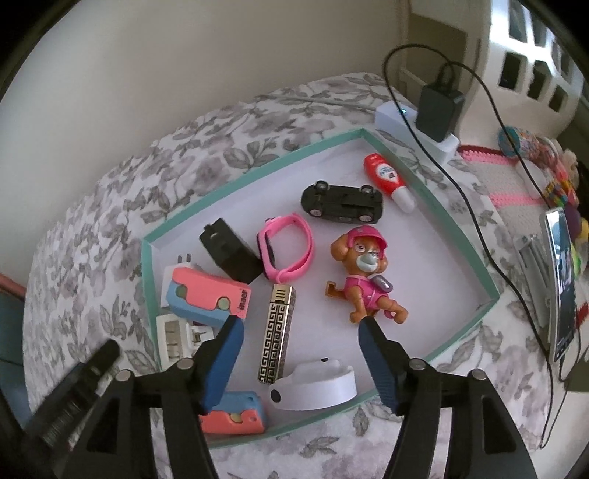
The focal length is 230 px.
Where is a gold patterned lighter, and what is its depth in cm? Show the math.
Location: (281, 308)
Opposite edges: (265, 332), (287, 336)
Size in the image = sqrt((287 - 265)^2 + (336 - 332)^2) = 22 px
Physical size: about 1.7 cm
Distance from the camera = focal length * physical size / size in the image = 230 * 1.7 / 22 = 17.8 cm
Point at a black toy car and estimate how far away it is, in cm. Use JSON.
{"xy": [322, 200], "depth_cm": 19.7}
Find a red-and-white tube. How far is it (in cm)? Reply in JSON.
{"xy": [387, 180], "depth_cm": 20.0}
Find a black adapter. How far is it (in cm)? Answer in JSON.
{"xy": [440, 102], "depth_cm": 15.7}
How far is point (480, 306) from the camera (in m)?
0.15
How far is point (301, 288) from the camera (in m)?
0.19
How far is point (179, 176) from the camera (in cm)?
28.6
